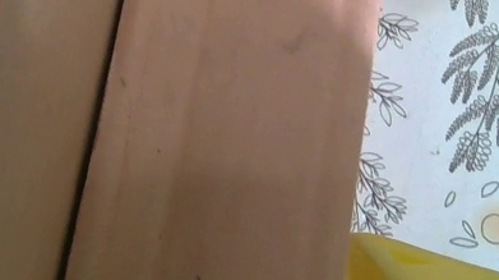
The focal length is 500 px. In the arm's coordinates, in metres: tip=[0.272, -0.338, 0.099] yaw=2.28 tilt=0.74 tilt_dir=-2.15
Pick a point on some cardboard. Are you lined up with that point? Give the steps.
Cardboard: pixel (52, 19)
Going straight down, the gripper lands at: (192, 263)
Error right in the image ≈ -0.008 m
Error up in the image ≈ 0.034 m
Image right, in the arm's axes = (cos(yaw), sin(yaw)) = (cos(2.28), sin(2.28)) = (-0.651, 0.759)
Image up, in the arm's axes = (-sin(yaw), cos(yaw)) = (-0.759, -0.651)
Move = error right × image right + error up × image up = -0.008 × (-0.651, 0.759) + 0.034 × (-0.759, -0.651) = (-0.021, -0.028) m
Target = tip + move = (0.272, -0.338) + (-0.021, -0.028) = (0.251, -0.366) m
Distance to move = √((-0.021)² + (-0.028)²) = 0.035 m
Lined up (within 0.02 m)? 0.035 ≥ 0.02, so no
